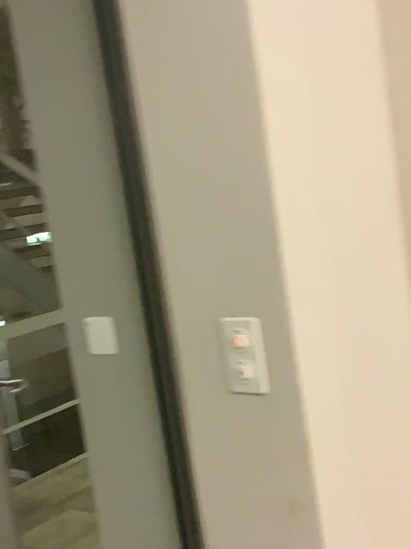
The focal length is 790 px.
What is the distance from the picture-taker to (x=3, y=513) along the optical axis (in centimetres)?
123

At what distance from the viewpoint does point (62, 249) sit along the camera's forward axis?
5.63ft

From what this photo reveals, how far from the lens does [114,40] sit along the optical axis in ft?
5.03

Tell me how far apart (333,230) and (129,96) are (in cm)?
48

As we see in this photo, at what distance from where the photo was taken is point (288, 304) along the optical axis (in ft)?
4.46

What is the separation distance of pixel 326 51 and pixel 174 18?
280 millimetres

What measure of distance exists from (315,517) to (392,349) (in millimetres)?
376

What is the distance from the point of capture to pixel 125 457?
1737 millimetres

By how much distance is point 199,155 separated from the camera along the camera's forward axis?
1445mm

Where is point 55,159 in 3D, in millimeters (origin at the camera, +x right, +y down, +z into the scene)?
(-327, -249, 1704)

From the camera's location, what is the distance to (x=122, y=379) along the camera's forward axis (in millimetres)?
1704

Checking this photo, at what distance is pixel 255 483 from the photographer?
1.51m

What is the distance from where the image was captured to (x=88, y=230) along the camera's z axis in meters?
1.67

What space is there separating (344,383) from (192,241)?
0.38 m

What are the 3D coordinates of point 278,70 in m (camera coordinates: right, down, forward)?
(0.12, -0.34, 1.32)

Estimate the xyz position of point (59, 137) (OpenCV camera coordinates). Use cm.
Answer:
(-32, -29, 169)
